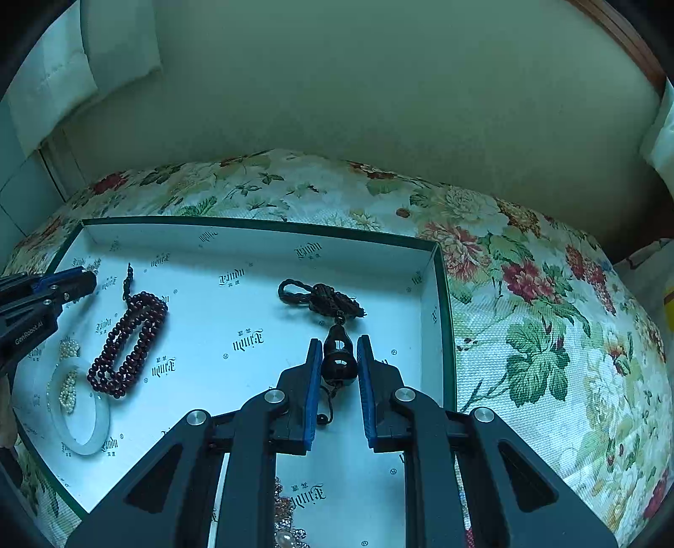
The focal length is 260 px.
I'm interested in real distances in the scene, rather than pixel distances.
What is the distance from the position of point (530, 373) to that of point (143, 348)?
0.819 feet

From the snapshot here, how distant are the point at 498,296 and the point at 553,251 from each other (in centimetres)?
14.1

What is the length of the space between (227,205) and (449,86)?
301 mm

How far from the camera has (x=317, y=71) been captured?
0.248 meters

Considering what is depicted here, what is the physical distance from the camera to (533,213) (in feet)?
0.881

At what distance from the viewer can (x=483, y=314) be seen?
0.158 m

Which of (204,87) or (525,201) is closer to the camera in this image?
(204,87)

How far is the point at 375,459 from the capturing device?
10.4 cm

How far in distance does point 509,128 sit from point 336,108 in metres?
0.246

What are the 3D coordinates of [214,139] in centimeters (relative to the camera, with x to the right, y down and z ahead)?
(-20.0, -22.6, 33.1)

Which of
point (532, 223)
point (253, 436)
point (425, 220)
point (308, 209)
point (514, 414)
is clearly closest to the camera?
point (253, 436)

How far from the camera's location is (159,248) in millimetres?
170

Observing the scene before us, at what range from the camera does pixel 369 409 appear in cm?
7.4

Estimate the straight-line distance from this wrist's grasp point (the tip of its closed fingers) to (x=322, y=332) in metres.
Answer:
0.021

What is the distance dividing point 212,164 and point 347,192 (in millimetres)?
197

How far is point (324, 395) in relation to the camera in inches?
4.88

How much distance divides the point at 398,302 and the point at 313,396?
94 millimetres

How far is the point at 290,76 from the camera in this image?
25.4cm

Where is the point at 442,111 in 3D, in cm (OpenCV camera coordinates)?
(13.6, -22.6, 26.7)

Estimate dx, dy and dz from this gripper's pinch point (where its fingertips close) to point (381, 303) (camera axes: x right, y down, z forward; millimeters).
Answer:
(24, -23, 28)

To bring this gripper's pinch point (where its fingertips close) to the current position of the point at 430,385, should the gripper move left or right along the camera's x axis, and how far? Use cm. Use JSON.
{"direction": "right", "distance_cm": 4.4}

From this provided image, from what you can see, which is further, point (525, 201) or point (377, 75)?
point (525, 201)

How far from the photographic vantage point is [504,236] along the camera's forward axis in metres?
0.232

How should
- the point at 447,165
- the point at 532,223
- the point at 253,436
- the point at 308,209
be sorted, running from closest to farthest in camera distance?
the point at 253,436
the point at 308,209
the point at 532,223
the point at 447,165

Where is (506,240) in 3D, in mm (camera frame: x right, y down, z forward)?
(177, -44, 230)

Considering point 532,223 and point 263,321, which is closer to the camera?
point 263,321

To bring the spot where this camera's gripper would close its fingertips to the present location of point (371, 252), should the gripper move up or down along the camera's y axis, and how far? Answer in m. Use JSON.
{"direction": "up", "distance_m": 0.054}
